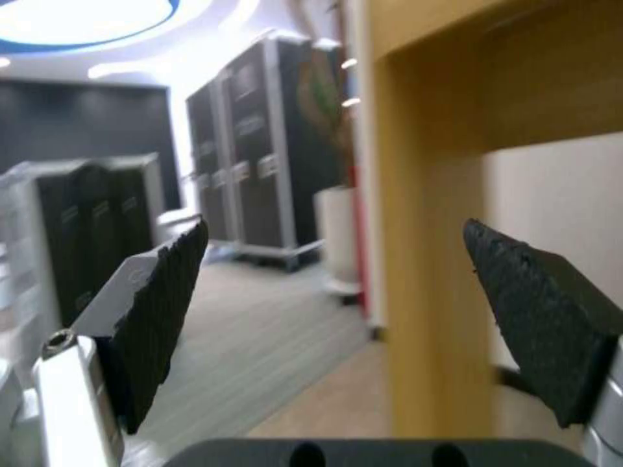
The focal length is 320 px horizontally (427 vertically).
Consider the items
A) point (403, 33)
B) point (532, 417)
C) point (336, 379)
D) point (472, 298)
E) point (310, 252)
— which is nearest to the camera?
point (403, 33)

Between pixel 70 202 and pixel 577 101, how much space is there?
1.570 metres

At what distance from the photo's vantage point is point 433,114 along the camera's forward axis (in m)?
0.509

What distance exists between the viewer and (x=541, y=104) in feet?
1.854

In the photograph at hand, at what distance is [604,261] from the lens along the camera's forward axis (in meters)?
0.740

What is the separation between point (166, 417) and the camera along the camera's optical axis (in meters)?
1.051

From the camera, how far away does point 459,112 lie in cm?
56.6

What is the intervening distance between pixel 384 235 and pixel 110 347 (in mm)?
401

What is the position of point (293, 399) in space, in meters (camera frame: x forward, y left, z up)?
(1.035, 0.062, -0.415)

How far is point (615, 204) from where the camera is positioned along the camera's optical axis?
0.710 metres

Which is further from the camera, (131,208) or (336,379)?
(131,208)

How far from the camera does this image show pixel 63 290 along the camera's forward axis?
1.210 m

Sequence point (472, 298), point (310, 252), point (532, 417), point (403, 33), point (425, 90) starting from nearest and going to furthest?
point (403, 33)
point (425, 90)
point (472, 298)
point (532, 417)
point (310, 252)

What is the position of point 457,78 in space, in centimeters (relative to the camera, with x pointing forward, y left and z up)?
(55.7, -25.9, 20.7)

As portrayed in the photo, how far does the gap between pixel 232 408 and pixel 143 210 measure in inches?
31.80

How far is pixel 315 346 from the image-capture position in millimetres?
1336

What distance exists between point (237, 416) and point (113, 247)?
0.795 m

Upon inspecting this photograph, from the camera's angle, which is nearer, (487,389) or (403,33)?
(403,33)

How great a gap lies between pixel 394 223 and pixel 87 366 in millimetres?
422

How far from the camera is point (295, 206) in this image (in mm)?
2547

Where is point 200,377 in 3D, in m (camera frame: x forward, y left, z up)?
(1.247, 0.446, -0.433)

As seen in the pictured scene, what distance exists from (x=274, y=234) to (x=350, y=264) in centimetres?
104.8

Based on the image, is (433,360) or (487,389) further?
(487,389)
